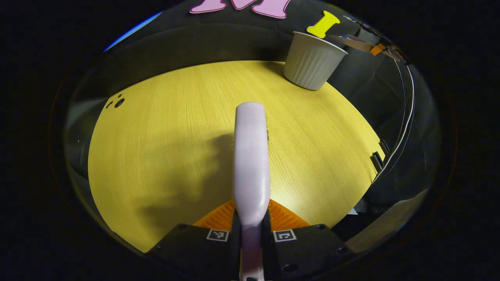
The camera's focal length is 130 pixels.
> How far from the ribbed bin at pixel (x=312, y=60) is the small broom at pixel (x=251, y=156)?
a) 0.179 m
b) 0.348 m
b
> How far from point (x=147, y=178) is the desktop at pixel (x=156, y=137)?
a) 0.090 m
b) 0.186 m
a
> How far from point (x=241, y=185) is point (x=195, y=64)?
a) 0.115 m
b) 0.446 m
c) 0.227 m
b
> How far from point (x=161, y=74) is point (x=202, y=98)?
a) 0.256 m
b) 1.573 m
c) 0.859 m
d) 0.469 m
a
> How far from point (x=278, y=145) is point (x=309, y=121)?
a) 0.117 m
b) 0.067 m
a
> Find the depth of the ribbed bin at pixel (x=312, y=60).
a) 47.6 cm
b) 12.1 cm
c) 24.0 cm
c
